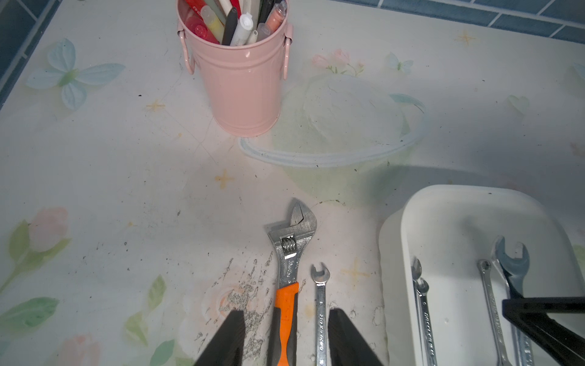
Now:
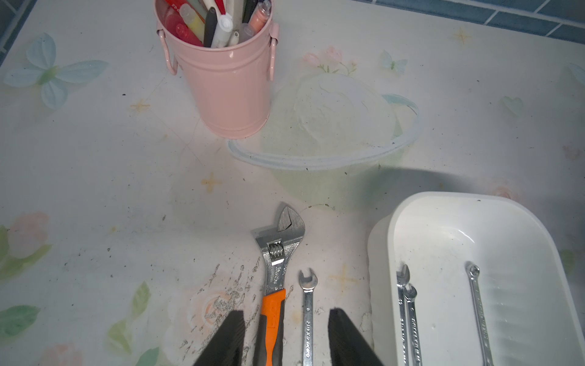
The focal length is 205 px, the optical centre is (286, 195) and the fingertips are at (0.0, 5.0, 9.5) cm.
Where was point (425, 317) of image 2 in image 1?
[438, 311]
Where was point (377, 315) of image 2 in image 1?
[390, 308]
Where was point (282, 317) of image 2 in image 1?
[295, 310]
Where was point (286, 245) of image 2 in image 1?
[299, 239]
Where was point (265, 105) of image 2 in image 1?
[277, 104]
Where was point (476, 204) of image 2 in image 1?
[487, 197]
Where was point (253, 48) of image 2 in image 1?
[269, 47]
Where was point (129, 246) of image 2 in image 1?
[145, 241]
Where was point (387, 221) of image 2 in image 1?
[398, 215]
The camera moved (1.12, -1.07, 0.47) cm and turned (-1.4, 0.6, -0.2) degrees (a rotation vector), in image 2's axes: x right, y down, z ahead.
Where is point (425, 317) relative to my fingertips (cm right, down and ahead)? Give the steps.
Match in image 1: (438, 311)
Lens distortion: small, but non-square pixels can throw off triangulation
Estimated depth ≈ 22.7 cm
Right of the camera ≈ 15.5 cm
Down from the camera ≈ 12.6 cm
Offset = (right, down, depth) - fingertips = (15.5, 12.6, 22.7) - (0.0, 5.0, 9.5) = (15.5, 7.6, 13.2) cm
Between the fingers? no
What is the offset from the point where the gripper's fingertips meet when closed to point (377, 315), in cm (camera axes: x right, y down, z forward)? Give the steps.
Match in image 1: (390, 308)
Lens distortion: small, but non-square pixels can throw off triangulation
Estimated depth ≈ 20.1 cm
Right of the camera ≈ 9.0 cm
Down from the camera ≈ 10.9 cm
Offset = (right, down, depth) - fingertips = (9.0, 10.9, 20.1) - (0.0, 5.0, 9.5) = (9.0, 5.9, 10.6) cm
Between the fingers? no
